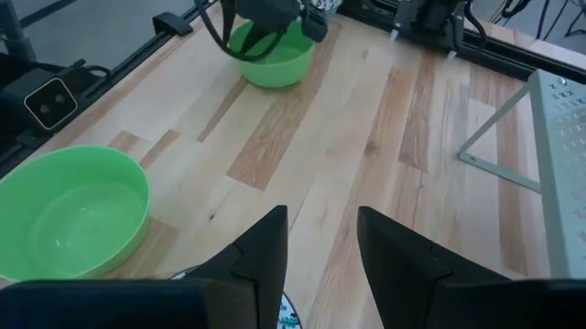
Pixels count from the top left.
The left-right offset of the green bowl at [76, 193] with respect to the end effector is 221 mm to the left.
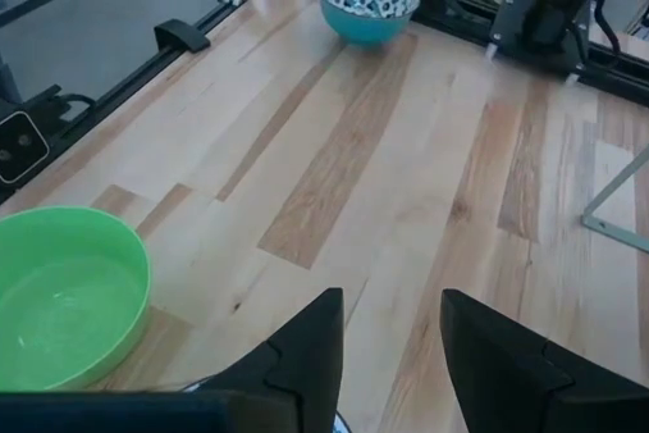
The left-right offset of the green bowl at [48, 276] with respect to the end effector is 220 mm to the left.
